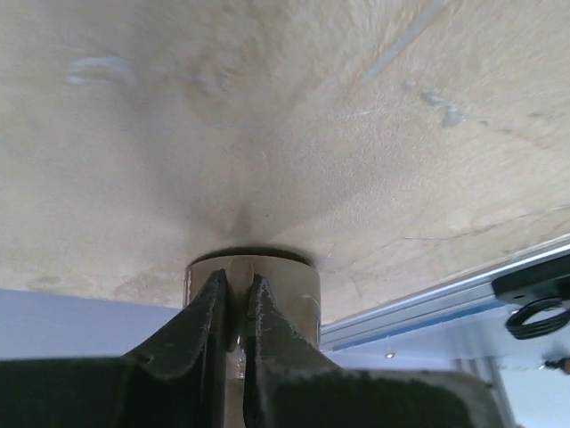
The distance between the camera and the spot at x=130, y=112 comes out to 9.2cm.
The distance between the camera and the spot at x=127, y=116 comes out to 9.3cm.
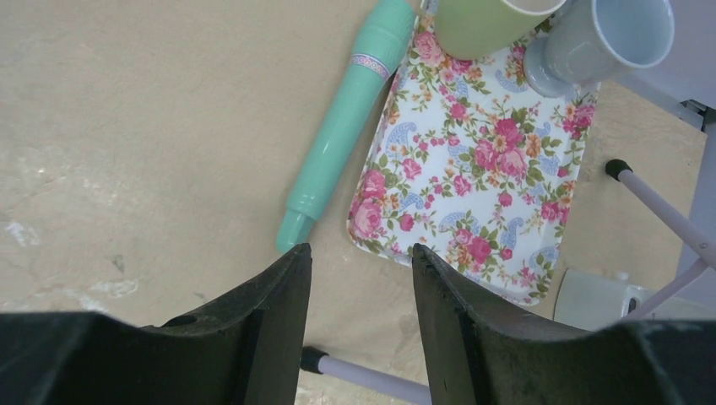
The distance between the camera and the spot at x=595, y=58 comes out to 30.2cm.
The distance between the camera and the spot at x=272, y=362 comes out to 8.6cm.
